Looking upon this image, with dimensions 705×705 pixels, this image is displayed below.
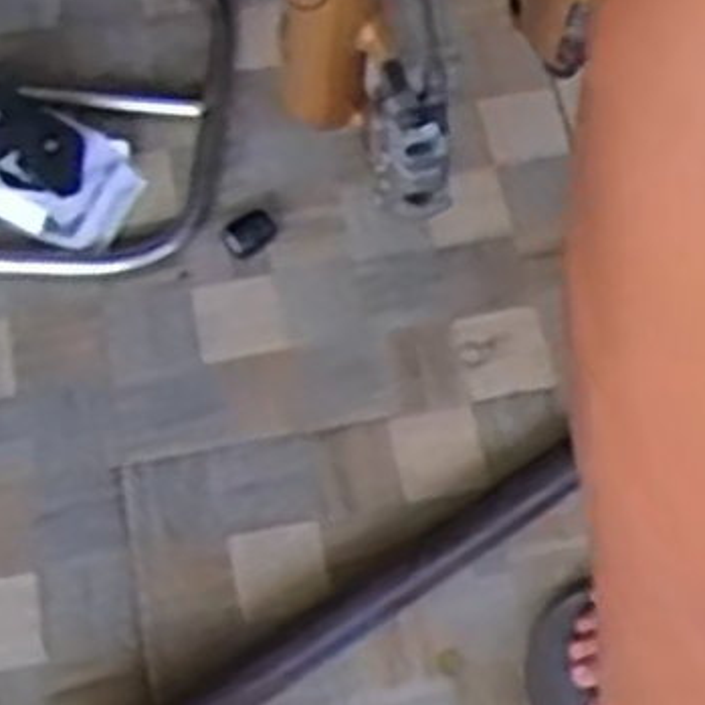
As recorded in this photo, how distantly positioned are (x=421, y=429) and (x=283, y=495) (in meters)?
0.12

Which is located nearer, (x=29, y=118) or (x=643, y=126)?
(x=643, y=126)

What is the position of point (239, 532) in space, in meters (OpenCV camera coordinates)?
(-0.081, 0.128, 1.144)

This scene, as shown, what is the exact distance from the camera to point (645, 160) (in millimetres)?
331

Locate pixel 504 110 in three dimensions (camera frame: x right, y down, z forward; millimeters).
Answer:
(127, -203, 1305)

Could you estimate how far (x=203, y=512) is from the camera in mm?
1147

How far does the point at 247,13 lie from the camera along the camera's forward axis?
1.33m

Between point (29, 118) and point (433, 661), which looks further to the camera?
point (29, 118)

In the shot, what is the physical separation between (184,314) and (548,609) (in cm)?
35.1

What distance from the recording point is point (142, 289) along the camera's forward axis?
4.012 feet

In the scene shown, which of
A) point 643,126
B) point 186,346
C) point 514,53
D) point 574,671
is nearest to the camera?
point 643,126

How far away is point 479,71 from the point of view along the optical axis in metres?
1.31

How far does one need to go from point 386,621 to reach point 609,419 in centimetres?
73.8

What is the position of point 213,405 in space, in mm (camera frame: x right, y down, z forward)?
(-103, 39, 1184)

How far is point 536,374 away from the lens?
1205mm

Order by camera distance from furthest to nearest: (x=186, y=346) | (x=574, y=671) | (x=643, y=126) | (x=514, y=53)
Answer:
(x=514, y=53) → (x=186, y=346) → (x=574, y=671) → (x=643, y=126)

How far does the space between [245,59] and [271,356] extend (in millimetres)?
271

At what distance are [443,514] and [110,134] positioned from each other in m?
0.40

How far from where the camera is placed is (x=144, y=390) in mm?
1188

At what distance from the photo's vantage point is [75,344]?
1.20m

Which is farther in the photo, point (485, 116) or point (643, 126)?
point (485, 116)

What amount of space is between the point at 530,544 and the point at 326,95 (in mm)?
462

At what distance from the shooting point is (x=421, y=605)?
3.625 feet
